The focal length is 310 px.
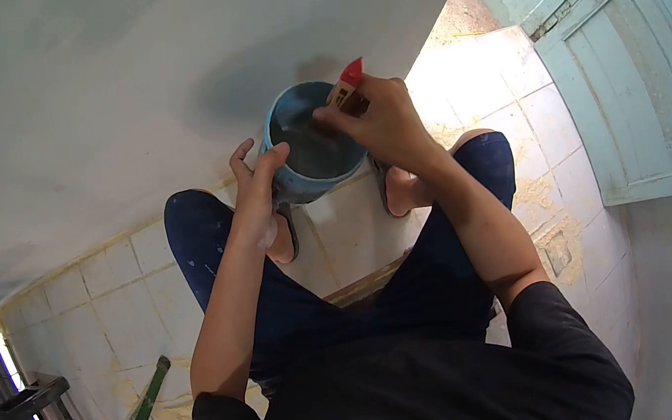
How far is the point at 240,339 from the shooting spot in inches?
14.34

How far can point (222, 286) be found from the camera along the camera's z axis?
0.354 meters

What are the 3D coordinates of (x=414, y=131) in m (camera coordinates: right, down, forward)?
(0.082, -0.080, 0.304)

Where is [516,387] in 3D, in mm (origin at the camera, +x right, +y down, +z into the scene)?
(177, 171, 219)

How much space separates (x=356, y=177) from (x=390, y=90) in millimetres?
630

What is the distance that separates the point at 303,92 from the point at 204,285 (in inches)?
11.82

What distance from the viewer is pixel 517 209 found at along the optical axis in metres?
0.940

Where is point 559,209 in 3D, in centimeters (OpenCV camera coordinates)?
(88.0, 1.7, 96.2)

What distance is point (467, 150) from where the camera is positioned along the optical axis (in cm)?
41.1

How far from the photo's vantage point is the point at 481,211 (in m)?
0.339

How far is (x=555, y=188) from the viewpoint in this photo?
0.964 meters

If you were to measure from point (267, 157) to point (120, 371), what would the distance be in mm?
1144

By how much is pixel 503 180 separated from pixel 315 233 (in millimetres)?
617

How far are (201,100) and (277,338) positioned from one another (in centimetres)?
40.7

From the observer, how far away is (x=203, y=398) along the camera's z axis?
0.324m

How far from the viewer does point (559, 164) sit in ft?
3.214

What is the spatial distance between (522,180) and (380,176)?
559 millimetres

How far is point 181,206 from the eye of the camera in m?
0.385
